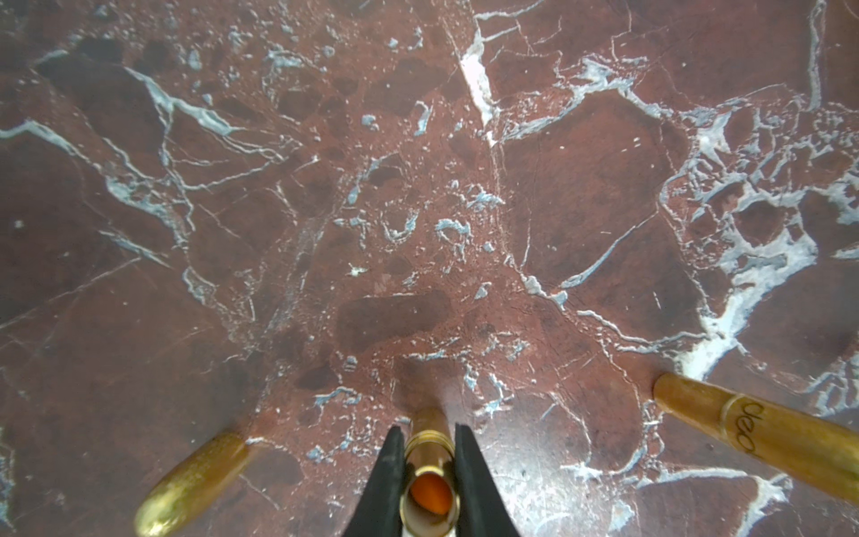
Is the gold lipstick tube at pixel <774, 441> right of the gripper or left of it?
Answer:
Right.
Estimate the distance between the camera and the gold lipstick tube at pixel <774, 441>.
Answer:
9.7 centimetres.
